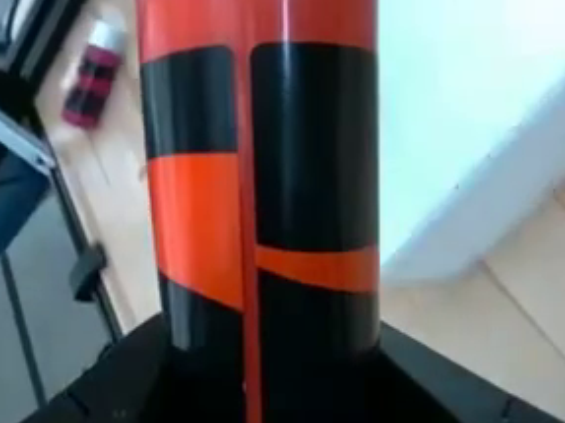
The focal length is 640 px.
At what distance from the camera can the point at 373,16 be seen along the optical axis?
0.09 m

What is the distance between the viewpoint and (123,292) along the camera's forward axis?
54.1 cm

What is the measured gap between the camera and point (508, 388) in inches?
12.44

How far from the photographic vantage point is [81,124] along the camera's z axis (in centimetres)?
59.7

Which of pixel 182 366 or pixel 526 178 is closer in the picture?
pixel 182 366

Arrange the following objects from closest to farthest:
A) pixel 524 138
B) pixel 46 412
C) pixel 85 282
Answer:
pixel 46 412, pixel 524 138, pixel 85 282

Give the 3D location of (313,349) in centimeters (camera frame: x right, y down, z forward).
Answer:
(0.4, 1.7, 8.1)

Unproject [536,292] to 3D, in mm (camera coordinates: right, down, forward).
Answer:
(118, 38, 316)

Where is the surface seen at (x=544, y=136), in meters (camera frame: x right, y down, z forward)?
(0.104, -0.030, 0.271)

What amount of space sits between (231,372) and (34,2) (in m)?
0.73

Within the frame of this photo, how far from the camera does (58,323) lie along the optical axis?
2219mm

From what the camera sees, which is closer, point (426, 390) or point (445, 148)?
point (426, 390)

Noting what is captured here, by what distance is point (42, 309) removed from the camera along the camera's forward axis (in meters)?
2.31

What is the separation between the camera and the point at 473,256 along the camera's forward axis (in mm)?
331

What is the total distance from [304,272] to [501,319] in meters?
0.27

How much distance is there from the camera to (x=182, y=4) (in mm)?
79

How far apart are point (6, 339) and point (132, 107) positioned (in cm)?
223.2

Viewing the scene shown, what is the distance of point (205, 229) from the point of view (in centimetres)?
8.0

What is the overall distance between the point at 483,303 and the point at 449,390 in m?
0.27

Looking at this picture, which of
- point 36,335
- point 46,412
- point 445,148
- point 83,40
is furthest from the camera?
point 36,335

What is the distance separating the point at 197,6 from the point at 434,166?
0.28 metres

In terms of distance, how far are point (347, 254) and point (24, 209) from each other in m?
1.53

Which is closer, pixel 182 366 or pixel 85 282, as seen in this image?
pixel 182 366
